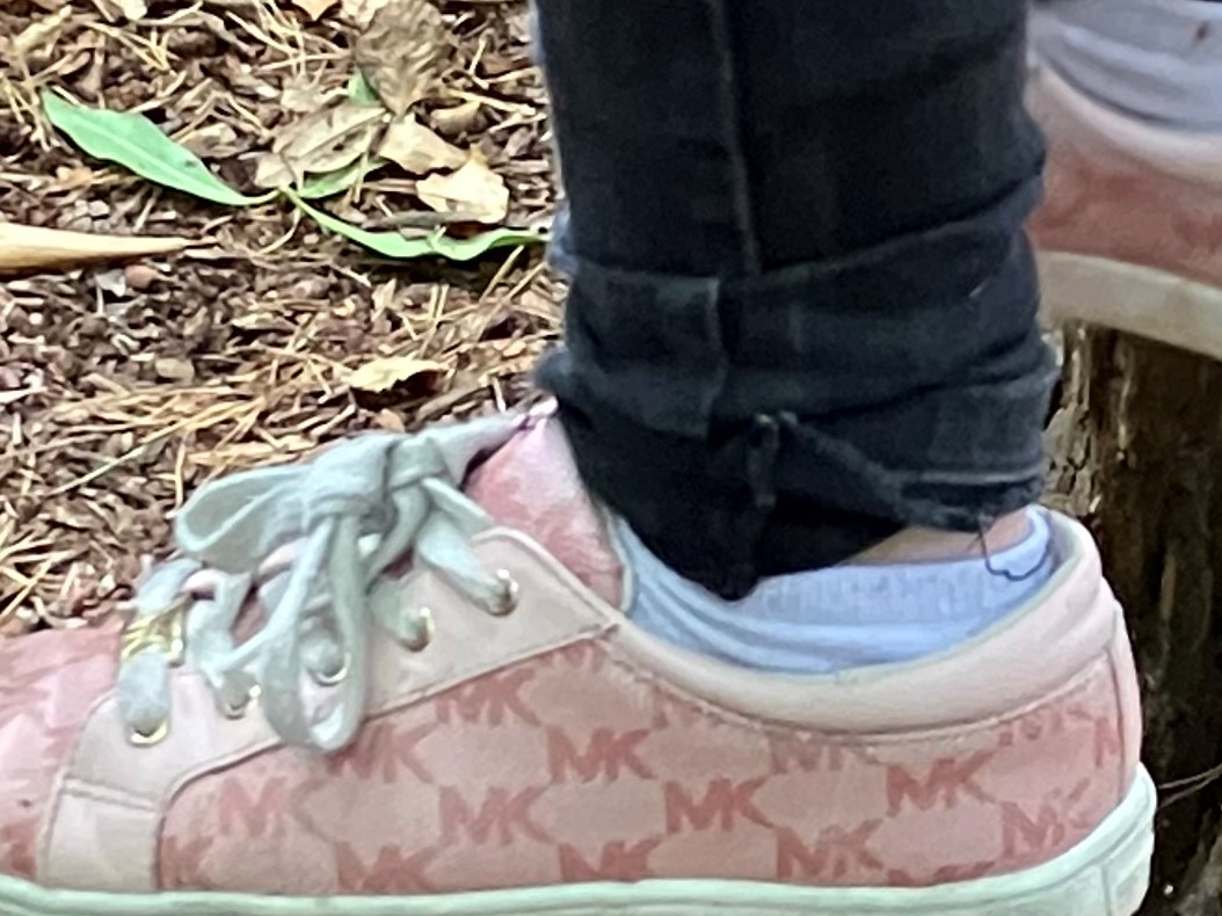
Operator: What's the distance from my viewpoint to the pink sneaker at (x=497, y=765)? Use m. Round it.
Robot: 1.12m or so.
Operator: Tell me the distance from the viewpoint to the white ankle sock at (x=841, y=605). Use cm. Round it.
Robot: It's 109cm away.
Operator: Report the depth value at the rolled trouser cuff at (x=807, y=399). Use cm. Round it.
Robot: Roughly 106cm.
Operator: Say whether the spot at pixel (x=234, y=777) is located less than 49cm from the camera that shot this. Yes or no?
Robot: no
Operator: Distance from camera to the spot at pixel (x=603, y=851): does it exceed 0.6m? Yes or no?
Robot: yes
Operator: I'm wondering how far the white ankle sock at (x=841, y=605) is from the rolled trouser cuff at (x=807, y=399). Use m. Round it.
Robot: ~0.06m
